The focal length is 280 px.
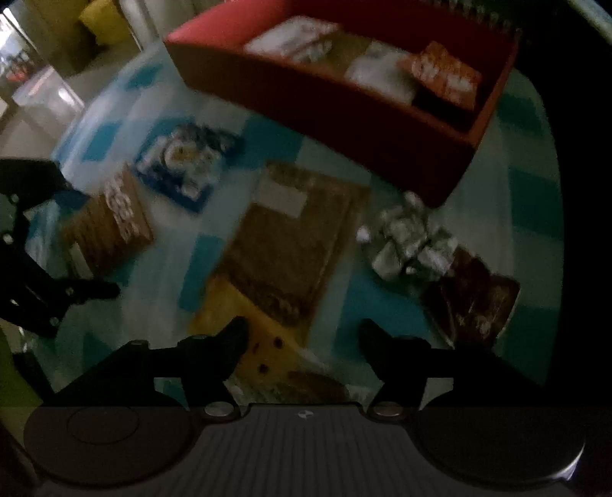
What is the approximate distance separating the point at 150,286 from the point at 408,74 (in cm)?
26.1

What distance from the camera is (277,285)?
6.76 inches

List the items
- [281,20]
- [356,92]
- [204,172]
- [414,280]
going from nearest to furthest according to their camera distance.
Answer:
[356,92]
[414,280]
[204,172]
[281,20]

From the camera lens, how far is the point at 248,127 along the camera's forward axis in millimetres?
213

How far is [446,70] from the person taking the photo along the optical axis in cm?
18.0

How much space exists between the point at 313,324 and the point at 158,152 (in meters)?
0.188

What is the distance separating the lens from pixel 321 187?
0.602ft

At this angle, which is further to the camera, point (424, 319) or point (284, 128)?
point (284, 128)

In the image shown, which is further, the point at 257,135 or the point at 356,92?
the point at 257,135

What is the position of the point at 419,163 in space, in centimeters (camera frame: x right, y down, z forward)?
(6.2, -5.5, 14.6)

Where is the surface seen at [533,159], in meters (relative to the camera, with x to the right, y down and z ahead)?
(0.192, -0.087, 0.176)

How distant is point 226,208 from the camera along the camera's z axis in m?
0.192

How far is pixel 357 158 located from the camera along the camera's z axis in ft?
0.606

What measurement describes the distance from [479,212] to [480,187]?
21mm

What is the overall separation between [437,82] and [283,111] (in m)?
0.124

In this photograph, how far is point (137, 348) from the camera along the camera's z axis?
0.080 meters

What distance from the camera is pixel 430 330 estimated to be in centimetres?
15.7

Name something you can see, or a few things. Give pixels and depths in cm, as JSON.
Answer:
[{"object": "crumpled silver wrapper", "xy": [409, 237], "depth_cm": 15.7}, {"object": "yellow packet", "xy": [260, 344], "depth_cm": 16.4}]
